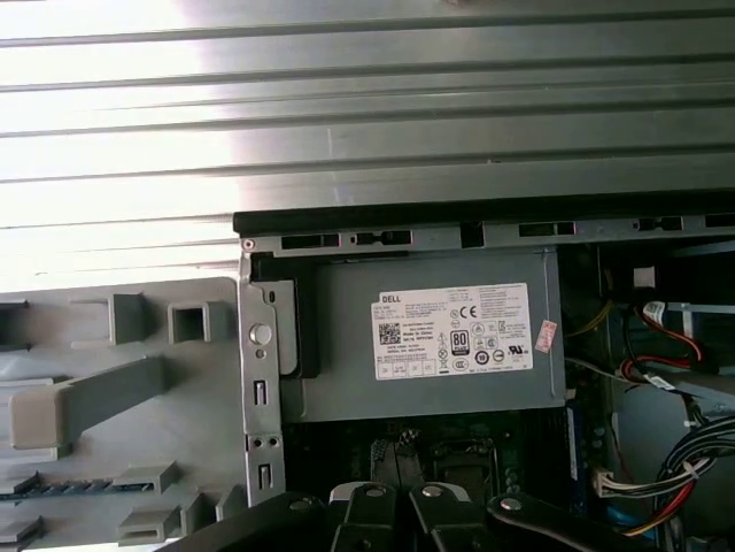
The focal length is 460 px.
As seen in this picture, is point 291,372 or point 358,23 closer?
point 291,372

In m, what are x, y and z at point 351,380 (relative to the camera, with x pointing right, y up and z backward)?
(-0.007, -0.047, -0.221)

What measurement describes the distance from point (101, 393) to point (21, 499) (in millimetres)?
160

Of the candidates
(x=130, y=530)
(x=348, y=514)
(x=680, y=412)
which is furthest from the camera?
(x=680, y=412)

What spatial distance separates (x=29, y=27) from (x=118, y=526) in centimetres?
41.5

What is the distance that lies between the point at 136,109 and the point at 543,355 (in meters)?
0.371

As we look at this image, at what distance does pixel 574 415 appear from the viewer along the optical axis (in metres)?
0.337

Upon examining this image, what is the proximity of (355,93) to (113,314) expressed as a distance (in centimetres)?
26.0

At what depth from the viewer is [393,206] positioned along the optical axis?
0.211 m

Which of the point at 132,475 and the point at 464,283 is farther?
the point at 132,475

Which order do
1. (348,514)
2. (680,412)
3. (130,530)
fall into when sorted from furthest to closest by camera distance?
(680,412), (130,530), (348,514)

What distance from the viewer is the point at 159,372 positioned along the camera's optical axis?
365 millimetres

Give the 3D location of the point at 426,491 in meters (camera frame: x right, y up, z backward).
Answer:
(0.015, -0.051, -0.111)

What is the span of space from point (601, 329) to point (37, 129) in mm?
500

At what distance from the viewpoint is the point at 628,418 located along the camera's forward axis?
37.3 cm

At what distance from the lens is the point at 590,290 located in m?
0.374

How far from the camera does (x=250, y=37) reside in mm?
385

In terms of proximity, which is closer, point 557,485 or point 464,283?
point 464,283

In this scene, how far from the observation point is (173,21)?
38.4cm

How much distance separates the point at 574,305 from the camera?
374 millimetres

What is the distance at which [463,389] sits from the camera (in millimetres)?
222

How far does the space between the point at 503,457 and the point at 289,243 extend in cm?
25.9

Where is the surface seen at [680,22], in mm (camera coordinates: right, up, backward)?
(273, 225, -391)
